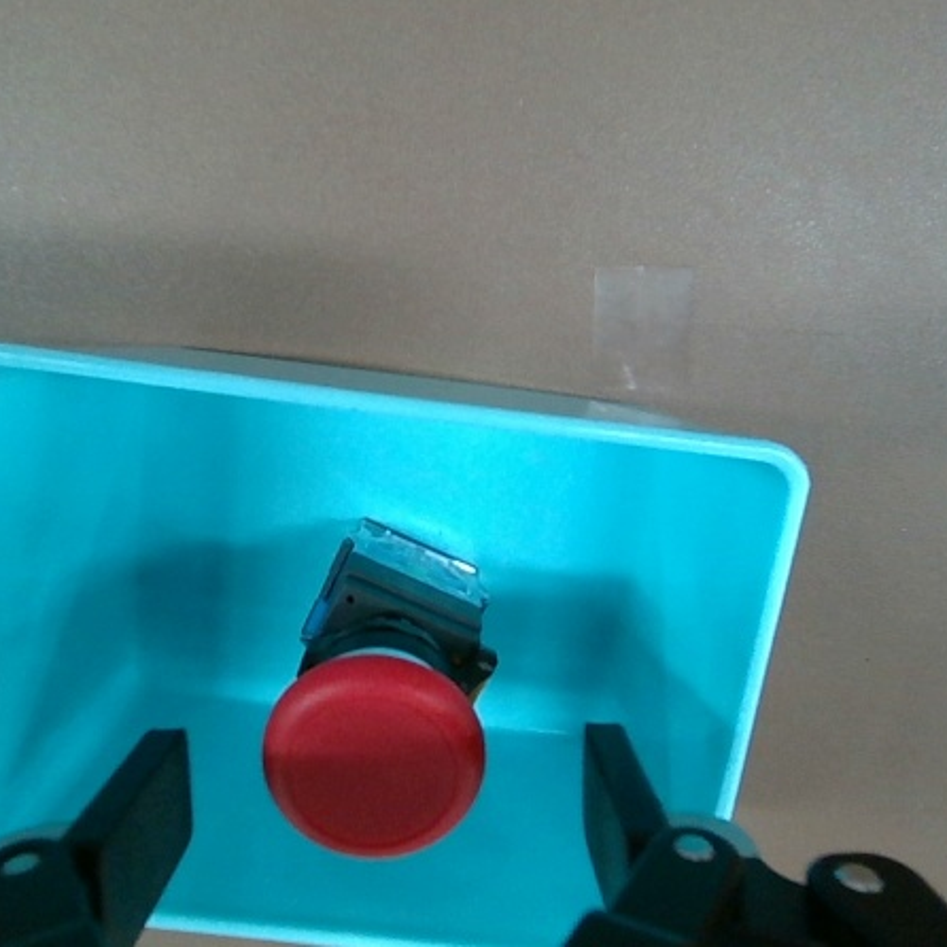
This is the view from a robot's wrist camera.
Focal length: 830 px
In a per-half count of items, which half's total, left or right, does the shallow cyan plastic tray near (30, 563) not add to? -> Right.
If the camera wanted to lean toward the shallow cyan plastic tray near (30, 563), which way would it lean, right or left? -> Left.
